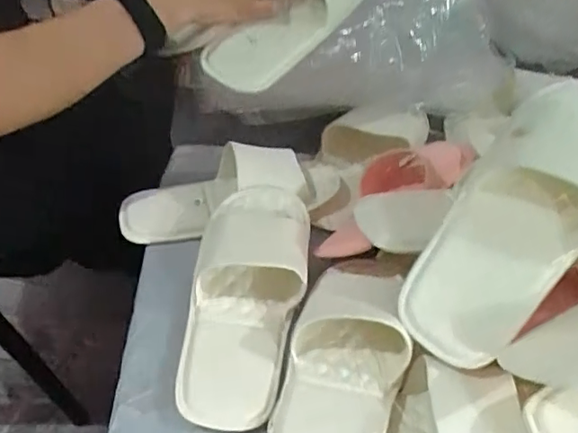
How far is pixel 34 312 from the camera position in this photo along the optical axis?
121.5 centimetres

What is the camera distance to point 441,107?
765 millimetres

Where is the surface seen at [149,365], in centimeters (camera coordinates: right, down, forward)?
(-11.6, 12.4, 48.0)

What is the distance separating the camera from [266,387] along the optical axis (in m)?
0.456

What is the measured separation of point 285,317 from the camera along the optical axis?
0.512 meters

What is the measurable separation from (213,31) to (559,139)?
1.261 ft

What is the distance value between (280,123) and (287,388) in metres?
0.398

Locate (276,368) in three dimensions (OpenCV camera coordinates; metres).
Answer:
(-0.010, 0.125, 0.470)

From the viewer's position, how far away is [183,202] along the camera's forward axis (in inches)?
24.58

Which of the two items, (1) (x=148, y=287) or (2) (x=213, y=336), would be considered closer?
(2) (x=213, y=336)

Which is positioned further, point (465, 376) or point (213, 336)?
point (213, 336)

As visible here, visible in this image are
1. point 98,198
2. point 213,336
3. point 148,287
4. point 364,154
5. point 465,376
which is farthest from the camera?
point 98,198

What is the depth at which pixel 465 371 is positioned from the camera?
0.428 meters

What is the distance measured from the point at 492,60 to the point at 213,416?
581mm

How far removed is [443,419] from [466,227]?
0.496ft

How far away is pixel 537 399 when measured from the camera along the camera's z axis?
39.7cm

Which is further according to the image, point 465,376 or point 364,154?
point 364,154

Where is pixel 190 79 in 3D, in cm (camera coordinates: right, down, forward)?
(-12.8, -17.8, 74.5)

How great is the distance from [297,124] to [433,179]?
0.802ft

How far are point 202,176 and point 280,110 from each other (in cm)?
14.8

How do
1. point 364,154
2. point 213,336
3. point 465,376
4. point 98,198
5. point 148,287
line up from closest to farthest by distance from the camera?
point 465,376 < point 213,336 < point 148,287 < point 364,154 < point 98,198

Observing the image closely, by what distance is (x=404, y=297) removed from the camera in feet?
1.462

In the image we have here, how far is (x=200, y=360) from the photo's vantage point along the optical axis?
46.8 cm
